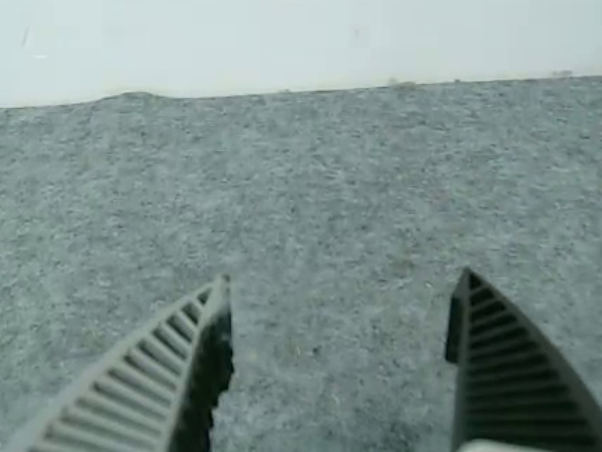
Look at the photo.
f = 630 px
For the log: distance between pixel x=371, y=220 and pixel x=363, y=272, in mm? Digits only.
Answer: 38
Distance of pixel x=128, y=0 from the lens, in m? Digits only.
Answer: 0.381
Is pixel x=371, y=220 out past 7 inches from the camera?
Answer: yes
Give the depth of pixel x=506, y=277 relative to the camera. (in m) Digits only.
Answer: 0.306
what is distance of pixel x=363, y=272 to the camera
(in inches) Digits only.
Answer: 12.2
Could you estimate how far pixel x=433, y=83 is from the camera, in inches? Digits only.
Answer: 17.4
